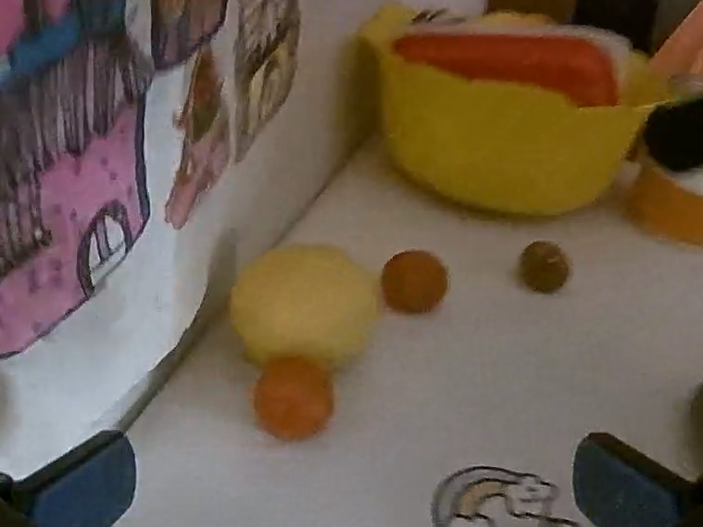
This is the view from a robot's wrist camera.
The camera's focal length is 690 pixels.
Relative to the camera, where is the yellow lemon? Axes are x right, y down, z forward; units are centimeters.
(-1.9, 1.9, 26.8)
